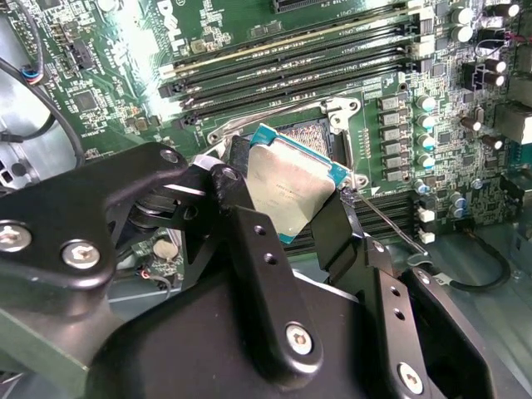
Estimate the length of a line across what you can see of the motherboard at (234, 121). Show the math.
Physical size ≈ 28.5 cm
Edges: (70, 121), (523, 121)
Size in the image = 523 - 70 = 453 px
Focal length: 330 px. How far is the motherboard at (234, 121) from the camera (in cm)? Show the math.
Depth = focal length * physical size / size in the image = 330 * 28.5 / 453 = 20.8 cm
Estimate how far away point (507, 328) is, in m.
0.189
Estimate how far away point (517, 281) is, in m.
0.210
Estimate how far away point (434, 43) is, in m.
0.193
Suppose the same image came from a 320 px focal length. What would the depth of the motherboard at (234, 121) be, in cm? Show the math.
Depth = focal length * physical size / size in the image = 320 * 28.5 / 453 = 20.1 cm
